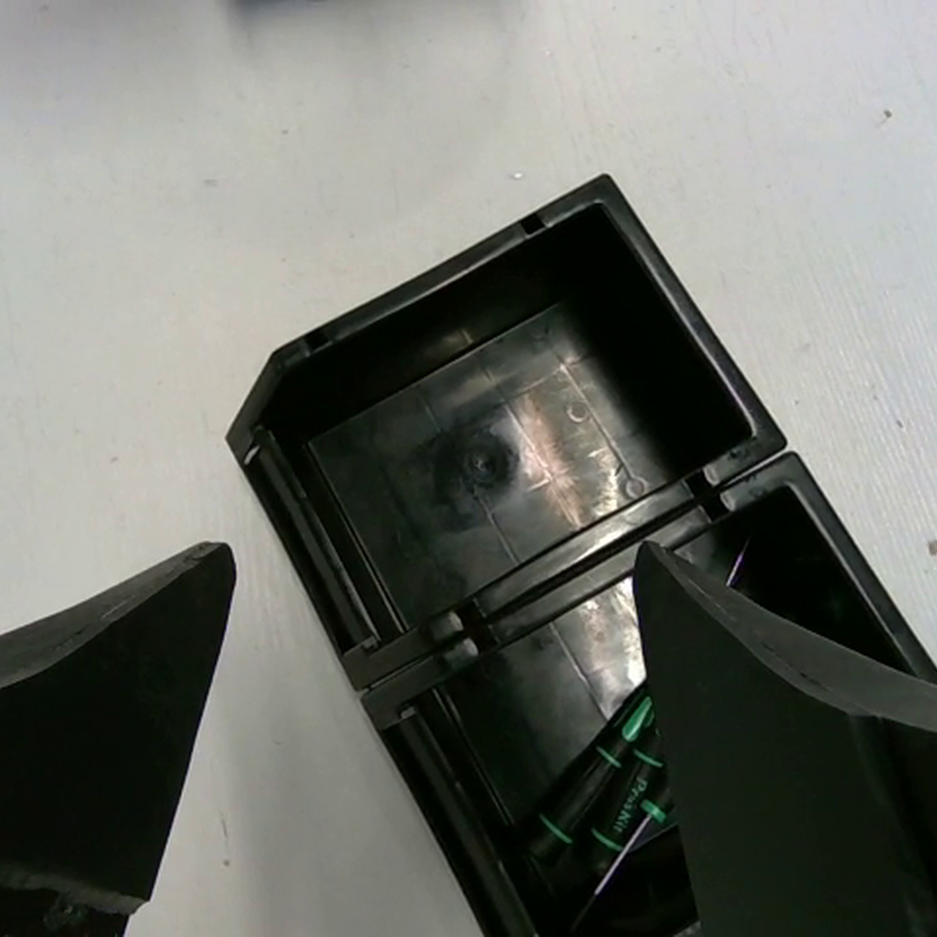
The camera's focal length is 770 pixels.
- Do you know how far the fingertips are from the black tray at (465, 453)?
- 197 mm
